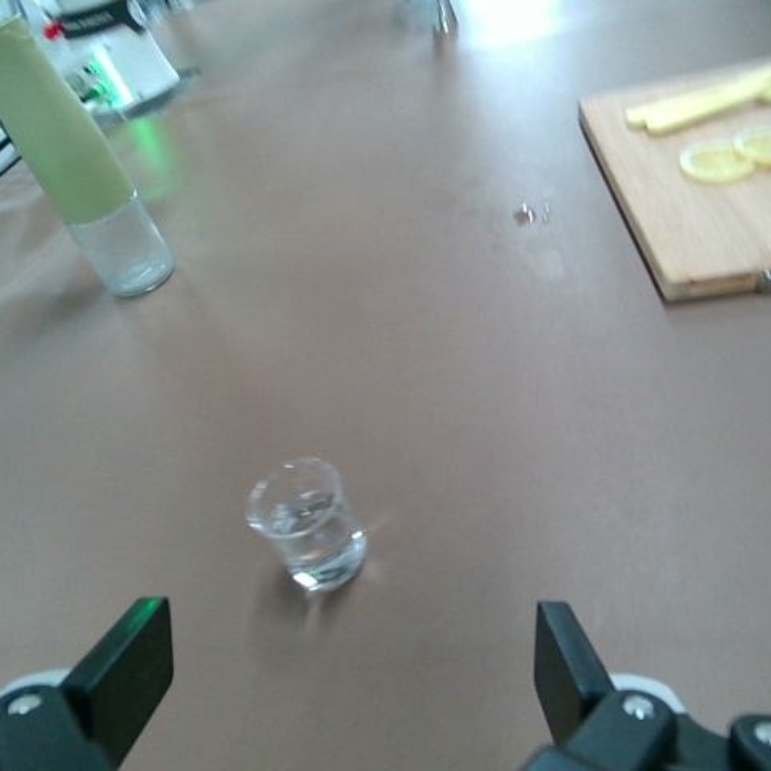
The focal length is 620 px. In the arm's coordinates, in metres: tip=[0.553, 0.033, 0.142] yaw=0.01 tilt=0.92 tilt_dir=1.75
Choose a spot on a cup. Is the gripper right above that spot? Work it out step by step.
Cup: pixel (297, 506)
Going straight down, the gripper lands at: (452, 763)
Error right in the image ≈ -0.079 m
Error up in the image ≈ 0.136 m
Image right, in the arm's axes = (cos(yaw), sin(yaw)) = (cos(0.01), sin(0.01)) = (1.000, 0.010)
Image up, in the arm's axes = (-sin(yaw), cos(yaw)) = (-0.010, 1.000)
Move = error right × image right + error up × image up = -0.079 × (1.000, 0.010) + 0.136 × (-0.010, 1.000) = (-0.080, 0.135) m
New position = tip + move = (0.553, 0.033) + (-0.080, 0.135) = (0.473, 0.168) m
Distance to move = √((-0.080)² + 0.135²) = 0.157 m
Lined up (within 0.02 m)? 0.157 ≥ 0.02, so no
